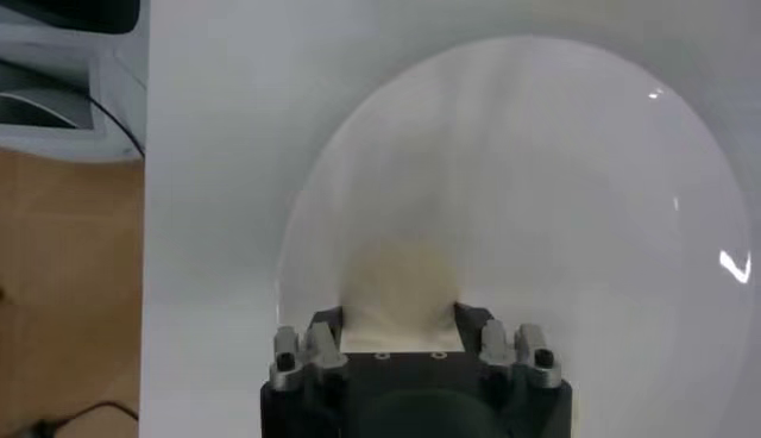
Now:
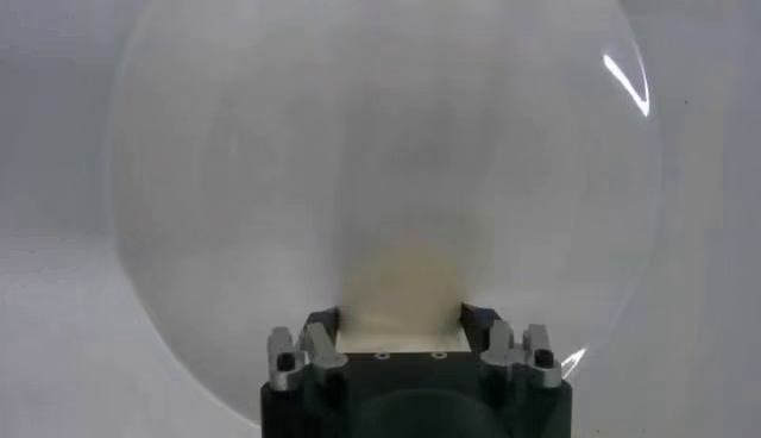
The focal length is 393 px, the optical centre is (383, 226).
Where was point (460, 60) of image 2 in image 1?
[565, 183]
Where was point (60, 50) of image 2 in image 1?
[239, 187]
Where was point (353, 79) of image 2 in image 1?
[472, 203]
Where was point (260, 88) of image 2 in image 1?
[396, 215]
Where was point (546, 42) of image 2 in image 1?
[643, 167]
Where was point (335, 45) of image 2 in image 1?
[459, 176]
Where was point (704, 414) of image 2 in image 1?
out of view
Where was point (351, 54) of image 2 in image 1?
[471, 183]
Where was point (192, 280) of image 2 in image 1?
hidden
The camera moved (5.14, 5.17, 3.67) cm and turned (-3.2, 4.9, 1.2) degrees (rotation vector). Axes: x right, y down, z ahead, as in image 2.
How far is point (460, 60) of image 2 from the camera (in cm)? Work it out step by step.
In image 1: (565, 183)
Lens distortion: small
Without the rotation = (565, 183) rotated by (3.2, -4.9, -1.2) degrees = (526, 159)
Shift in y = 159 − 60 = 99 px
Pixels from centre = 159 − 226 = -67 px
Depth = (focal length × move down − pixels from centre × move ahead) / shift = (393 × 5.17 − (-67) × 3.67) / 99 = (2031.81 − (-245.89)) / 99 = 2277.7 / 99 = 23.0 cm
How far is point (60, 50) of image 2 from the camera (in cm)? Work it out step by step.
In image 1: (239, 187)
Lens distortion: small
Without the rotation = (239, 187) rotated by (3.2, -4.9, -1.2) degrees = (197, 166)
Shift in x = 197 − 60 = 137 px
Pixels from centre = 197 − 383 = -186 px
Depth = (focal length × move right − pixels from centre × move ahead) / shift = (393 × 5.14 − (-186) × 3.67) / 137 = (2020.02 − (-682.62)) / 137 = 2702.64 / 137 = 19.7 cm
